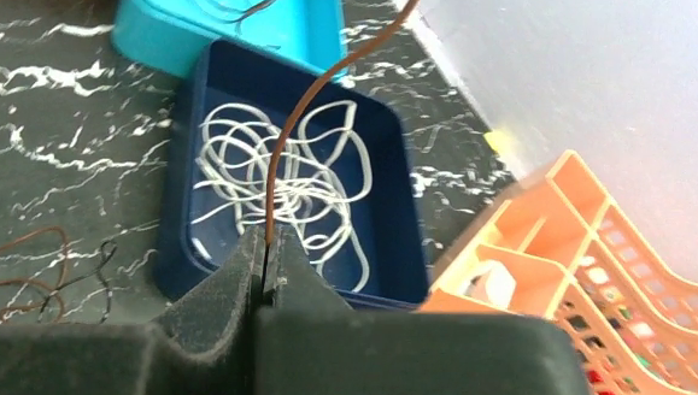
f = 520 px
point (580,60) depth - 23.5 in.
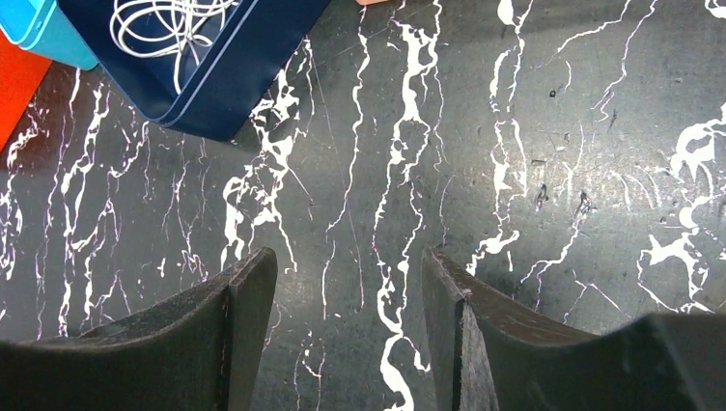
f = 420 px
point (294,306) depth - 11.6 in.
